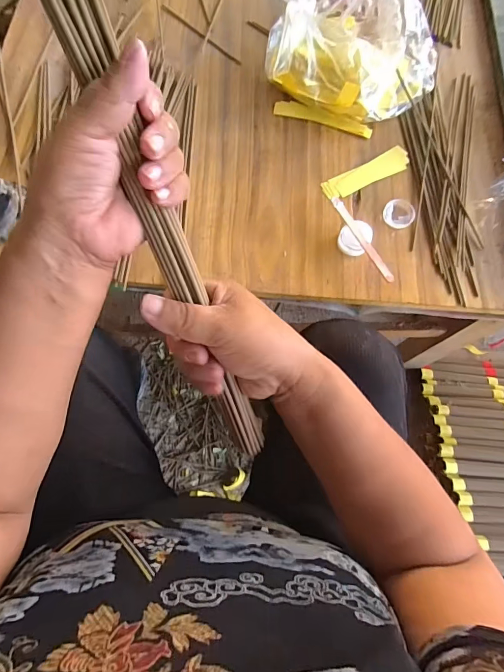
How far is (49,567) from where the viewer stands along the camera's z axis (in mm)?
217

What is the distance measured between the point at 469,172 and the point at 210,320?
0.469 metres

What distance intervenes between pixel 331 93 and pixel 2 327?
48.2 cm

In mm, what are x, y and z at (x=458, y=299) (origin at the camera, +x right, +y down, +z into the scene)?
(243, -43, 462)

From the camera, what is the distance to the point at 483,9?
609 mm

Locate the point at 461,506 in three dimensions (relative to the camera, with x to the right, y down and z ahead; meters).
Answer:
(0.340, 0.277, 0.644)

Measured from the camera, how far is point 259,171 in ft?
1.628

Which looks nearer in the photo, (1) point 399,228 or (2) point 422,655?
(2) point 422,655

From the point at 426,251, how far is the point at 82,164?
412 mm

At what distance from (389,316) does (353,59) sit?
14.66 inches

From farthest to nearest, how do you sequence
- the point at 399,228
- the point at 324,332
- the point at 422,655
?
1. the point at 399,228
2. the point at 324,332
3. the point at 422,655

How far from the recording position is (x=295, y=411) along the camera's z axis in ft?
0.915

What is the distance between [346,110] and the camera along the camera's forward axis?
514 mm

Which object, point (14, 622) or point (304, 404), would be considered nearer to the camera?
point (14, 622)

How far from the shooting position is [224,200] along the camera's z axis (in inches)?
18.87

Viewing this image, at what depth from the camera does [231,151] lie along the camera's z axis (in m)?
0.502

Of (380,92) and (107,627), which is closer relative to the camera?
(107,627)

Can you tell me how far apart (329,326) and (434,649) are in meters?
0.282

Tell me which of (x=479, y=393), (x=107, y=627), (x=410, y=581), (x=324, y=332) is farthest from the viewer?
(x=479, y=393)

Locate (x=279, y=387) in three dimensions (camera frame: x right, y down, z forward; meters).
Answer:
(0.019, 0.036, 0.270)

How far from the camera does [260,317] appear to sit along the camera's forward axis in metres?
0.255

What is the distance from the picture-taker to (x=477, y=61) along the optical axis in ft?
1.905

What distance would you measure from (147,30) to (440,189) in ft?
1.536
